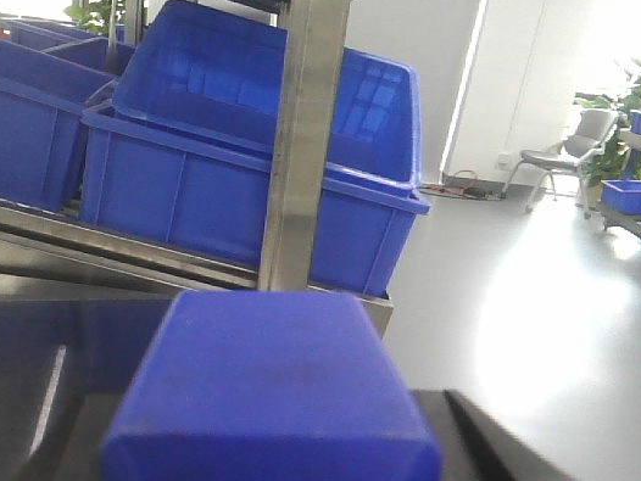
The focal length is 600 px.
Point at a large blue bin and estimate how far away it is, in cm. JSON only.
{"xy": [206, 70], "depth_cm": 106.5}
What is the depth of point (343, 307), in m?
0.112
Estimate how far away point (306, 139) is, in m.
0.723
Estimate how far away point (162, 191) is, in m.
0.827
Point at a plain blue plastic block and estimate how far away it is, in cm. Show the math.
Location: (271, 453)
Edges: (107, 435), (432, 435)
Apparent size = 432 − 107 = 325 px
True size ≈ 3.9 cm
Distance = focal length × true size ÷ apparent size = 600 × 3.9 ÷ 325 = 7.2 cm
